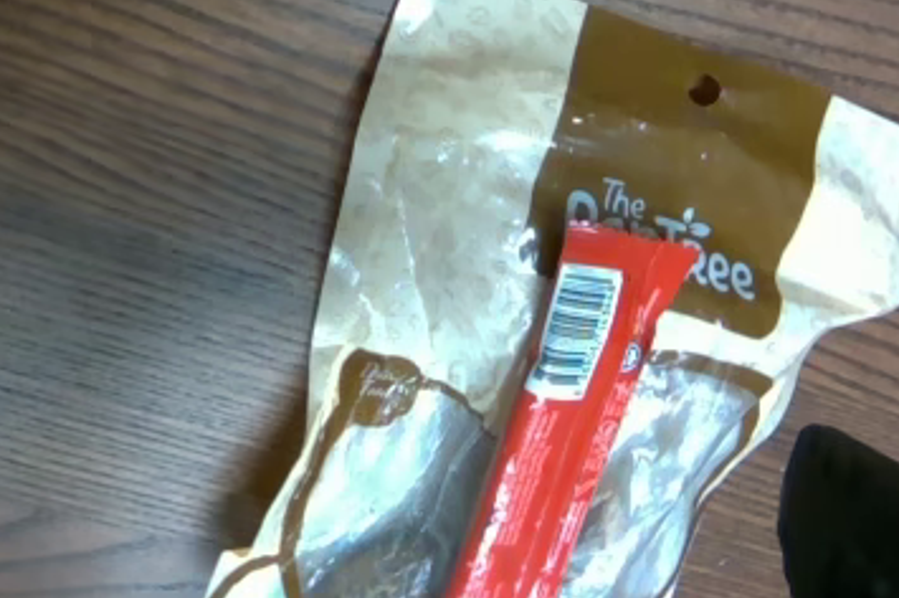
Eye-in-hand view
| lateral correction for the red stick-shaped packet seen at (624, 269) | 67mm right |
| L/R of the brown-and-white snack pouch seen at (550, 115) w.r.t. gripper | right |
| end effector approach distance the red stick-shaped packet seen at (624, 269) | 91mm |
